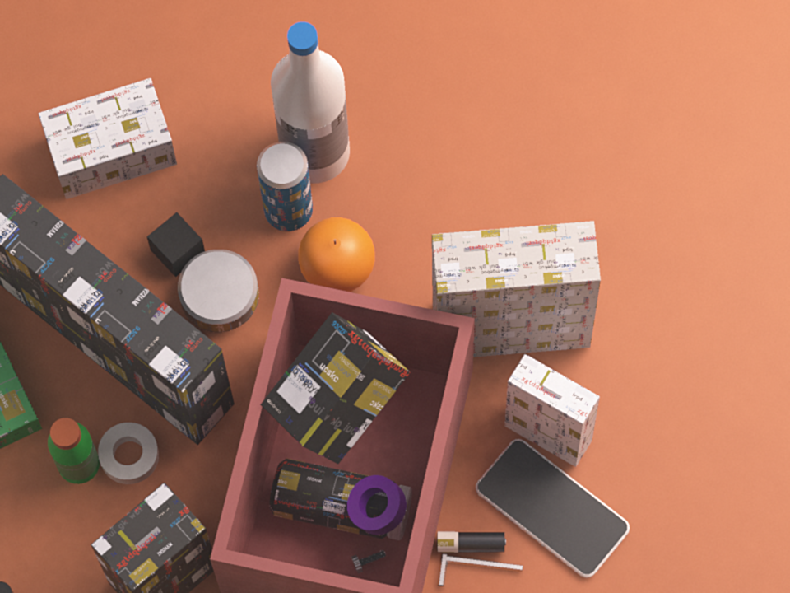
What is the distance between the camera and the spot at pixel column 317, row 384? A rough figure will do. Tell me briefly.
Around 280cm.
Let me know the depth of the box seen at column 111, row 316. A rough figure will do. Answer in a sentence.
I'd estimate 284cm.
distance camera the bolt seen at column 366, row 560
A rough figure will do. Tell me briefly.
About 293cm.
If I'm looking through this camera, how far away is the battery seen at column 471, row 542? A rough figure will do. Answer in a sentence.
The battery seen at column 471, row 542 sits about 293cm away.
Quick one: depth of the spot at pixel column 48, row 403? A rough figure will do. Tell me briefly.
Maybe 301cm.
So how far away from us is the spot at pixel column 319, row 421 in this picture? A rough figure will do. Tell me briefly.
Roughly 278cm.
